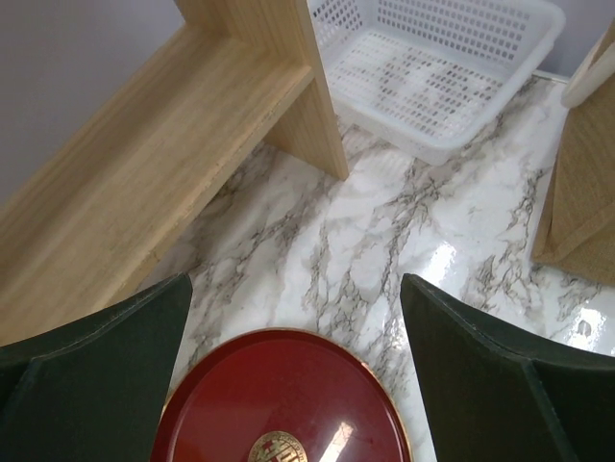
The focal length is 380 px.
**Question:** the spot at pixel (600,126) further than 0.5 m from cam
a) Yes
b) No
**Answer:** b

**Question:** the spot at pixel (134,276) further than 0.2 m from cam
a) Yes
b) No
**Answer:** a

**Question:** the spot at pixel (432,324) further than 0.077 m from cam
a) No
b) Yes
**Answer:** b

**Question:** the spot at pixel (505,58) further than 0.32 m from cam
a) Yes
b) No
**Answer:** a

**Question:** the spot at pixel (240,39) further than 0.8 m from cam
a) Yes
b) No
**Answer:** b

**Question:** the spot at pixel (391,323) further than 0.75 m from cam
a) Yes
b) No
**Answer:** b

